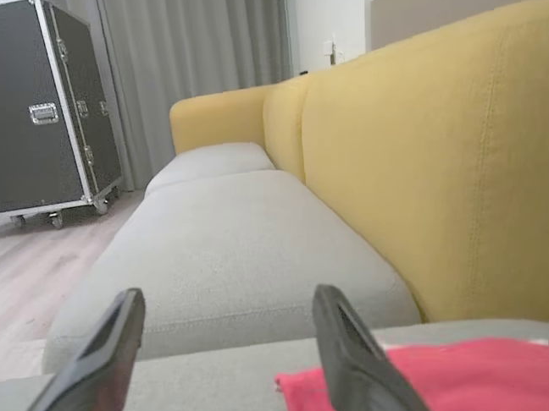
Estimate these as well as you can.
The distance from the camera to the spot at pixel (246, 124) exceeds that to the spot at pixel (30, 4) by 0.527 m.
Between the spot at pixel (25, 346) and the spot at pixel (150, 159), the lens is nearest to the spot at pixel (25, 346).
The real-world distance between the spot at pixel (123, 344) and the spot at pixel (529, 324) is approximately 0.493 m.
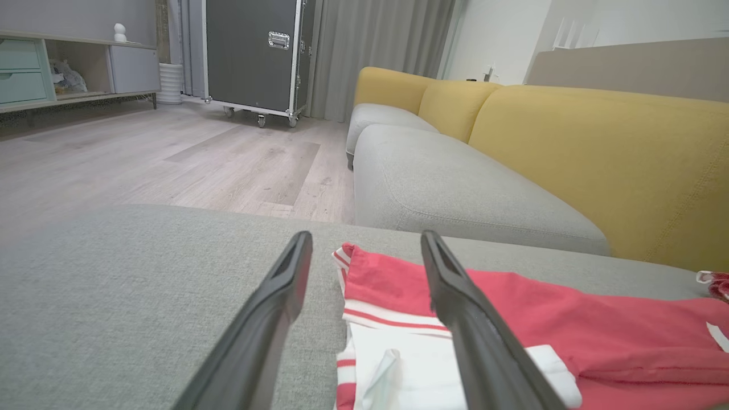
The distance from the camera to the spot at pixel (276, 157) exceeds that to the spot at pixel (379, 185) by 1.036 m.
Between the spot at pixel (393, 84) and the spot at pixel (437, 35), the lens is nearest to the spot at pixel (393, 84).
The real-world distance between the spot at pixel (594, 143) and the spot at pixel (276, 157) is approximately 1.569 m.
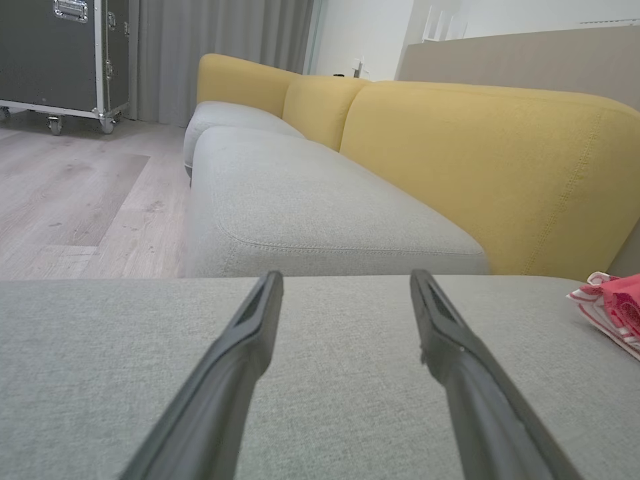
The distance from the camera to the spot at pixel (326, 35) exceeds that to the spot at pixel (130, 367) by 2.596 m.
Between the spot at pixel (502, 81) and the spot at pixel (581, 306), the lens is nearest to the spot at pixel (581, 306).
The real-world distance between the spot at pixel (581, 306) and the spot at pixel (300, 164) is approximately 0.680 m.
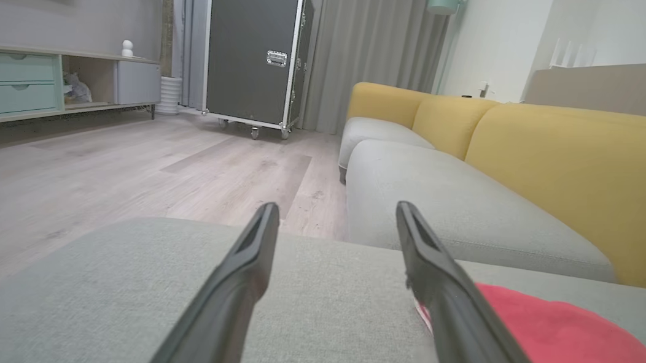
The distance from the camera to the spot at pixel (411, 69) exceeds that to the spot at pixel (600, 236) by 2.783 m.
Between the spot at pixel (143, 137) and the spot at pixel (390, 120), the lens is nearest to the spot at pixel (143, 137).
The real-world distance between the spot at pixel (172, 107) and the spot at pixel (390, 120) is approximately 2.132 m.
